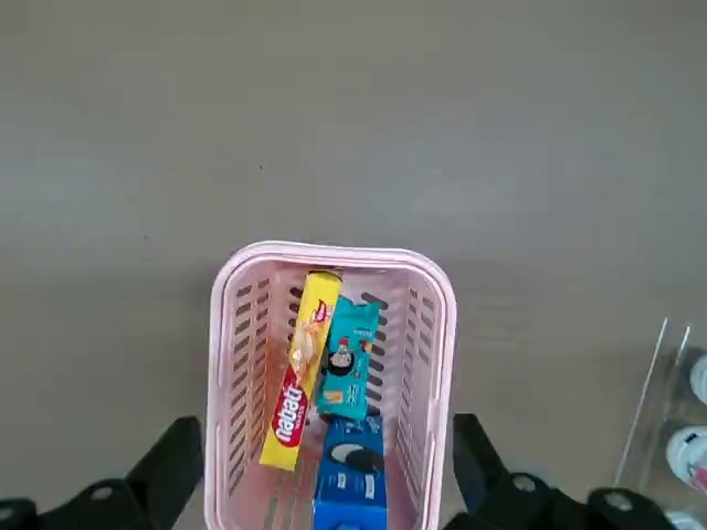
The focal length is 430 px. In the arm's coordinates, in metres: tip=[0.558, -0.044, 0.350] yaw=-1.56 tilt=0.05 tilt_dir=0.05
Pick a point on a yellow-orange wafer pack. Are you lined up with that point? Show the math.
Yellow-orange wafer pack: at (323, 286)
Spot straight below the gripper: (349, 296)
Gap right in the picture ≈ -0.022 m
Gap up in the picture ≈ 0.021 m
Picture right, in the arm's axes = (cos(yaw), sin(yaw)) = (cos(-1.56), sin(-1.56)) = (0.011, -1.000)
Picture up, in the arm's axes = (-sin(yaw), cos(yaw)) = (1.000, 0.011)
Move = gap right × picture right + gap up × picture up = -0.022 × (0.011, -1.000) + 0.021 × (1.000, 0.011) = (0.021, 0.022) m
Target = tip + move = (0.558, -0.044) + (0.021, 0.022) = (0.579, -0.022) m
Length of the move = √(0.021² + 0.022²) = 0.030 m
Lined up (within 0.02 m)? 0.030 ≥ 0.02, so no
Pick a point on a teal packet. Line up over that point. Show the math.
Teal packet: at (355, 322)
Spot straight below the gripper: (349, 296)
Gap right in the picture ≈ 0.007 m
Gap up in the picture ≈ -0.026 m
Picture right, in the arm's axes = (cos(yaw), sin(yaw)) = (cos(-1.56), sin(-1.56)) = (0.011, -1.000)
Picture up, in the arm's axes = (-sin(yaw), cos(yaw)) = (1.000, 0.011)
Move = gap right × picture right + gap up × picture up = 0.007 × (0.011, -1.000) + (-0.026) × (1.000, 0.011) = (-0.026, -0.007) m
Target = tip + move = (0.558, -0.044) + (-0.026, -0.007) = (0.532, -0.051) m
Length of the move = √((-0.026)² + (-0.007)²) = 0.027 m
Lined up before moving (within 0.02 m)? 0.027 ≥ 0.02, so no
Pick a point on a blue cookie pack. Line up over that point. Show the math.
Blue cookie pack: at (349, 501)
Spot straight below the gripper: (349, 296)
Gap right in the picture ≈ 0.003 m
Gap up in the picture ≈ -0.143 m
Picture right, in the arm's axes = (cos(yaw), sin(yaw)) = (cos(-1.56), sin(-1.56)) = (0.011, -1.000)
Picture up, in the arm's axes = (-sin(yaw), cos(yaw)) = (1.000, 0.011)
Move = gap right × picture right + gap up × picture up = 0.003 × (0.011, -1.000) + (-0.143) × (1.000, 0.011) = (-0.143, -0.005) m
Target = tip + move = (0.558, -0.044) + (-0.143, -0.005) = (0.415, -0.049) m
Length of the move = √((-0.143)² + (-0.005)²) = 0.143 m
Lined up before moving (within 0.02 m)? 0.143 ≥ 0.02, so no
